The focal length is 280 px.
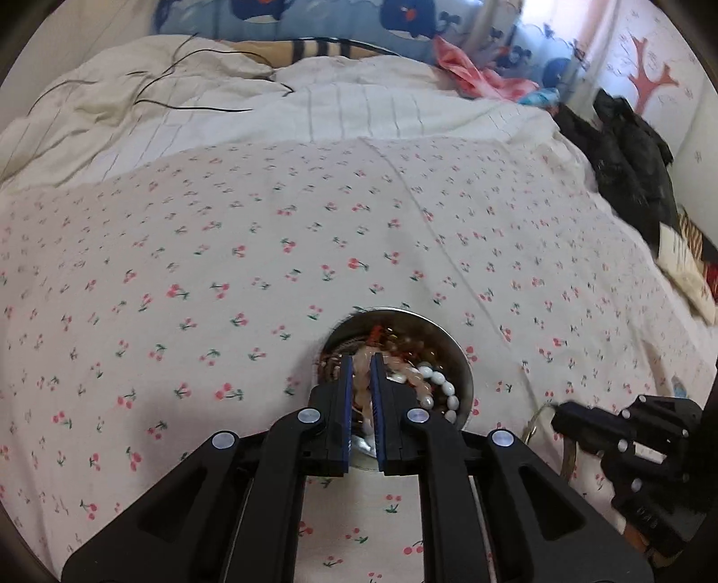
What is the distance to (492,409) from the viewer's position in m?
0.18

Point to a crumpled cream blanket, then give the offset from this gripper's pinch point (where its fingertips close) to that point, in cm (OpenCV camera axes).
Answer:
[189,89], offset (-36.0, -46.9, 26.0)

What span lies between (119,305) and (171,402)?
9.7cm

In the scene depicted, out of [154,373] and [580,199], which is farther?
[580,199]

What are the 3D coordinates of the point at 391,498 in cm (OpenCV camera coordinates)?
(2.2, 13.0, 13.8)

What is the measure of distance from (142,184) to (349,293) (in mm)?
308

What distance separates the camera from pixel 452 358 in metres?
0.17

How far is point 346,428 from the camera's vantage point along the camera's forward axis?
0.257ft

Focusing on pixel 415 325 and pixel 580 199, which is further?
pixel 580 199

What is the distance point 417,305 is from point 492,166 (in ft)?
1.09

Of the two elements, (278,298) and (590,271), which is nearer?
(278,298)

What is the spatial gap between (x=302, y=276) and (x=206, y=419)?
137 millimetres

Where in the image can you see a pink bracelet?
[361, 372]

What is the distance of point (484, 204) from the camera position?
334 mm

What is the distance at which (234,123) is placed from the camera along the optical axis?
353mm

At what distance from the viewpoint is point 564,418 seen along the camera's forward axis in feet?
0.37

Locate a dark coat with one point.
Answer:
(628,152)

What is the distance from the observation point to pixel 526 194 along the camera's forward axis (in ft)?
1.23

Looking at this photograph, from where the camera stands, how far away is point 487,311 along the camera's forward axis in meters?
0.23

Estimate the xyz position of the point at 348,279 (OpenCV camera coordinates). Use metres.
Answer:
(-0.008, -0.011, 0.237)
